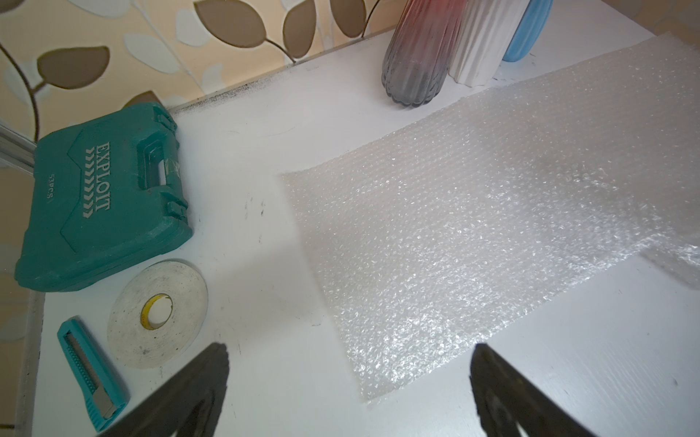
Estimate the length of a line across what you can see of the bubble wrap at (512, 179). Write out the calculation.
Real size ≈ 31.3 cm
Opposite edges: (478, 93), (558, 292)
Size in pixels = sqrt((558 - 478)^2 + (292 - 93)^2) = 214 px
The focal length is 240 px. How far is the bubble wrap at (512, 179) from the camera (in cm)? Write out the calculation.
Depth = focal length * real size / size in pixels = 240 * 31.3 / 214 = 35.1 cm
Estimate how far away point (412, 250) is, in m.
0.33
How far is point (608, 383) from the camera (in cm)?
25.7
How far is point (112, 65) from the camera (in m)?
0.40
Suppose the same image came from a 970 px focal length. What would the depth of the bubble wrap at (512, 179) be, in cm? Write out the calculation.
Depth = focal length * real size / size in pixels = 970 * 31.3 / 214 = 141.9 cm
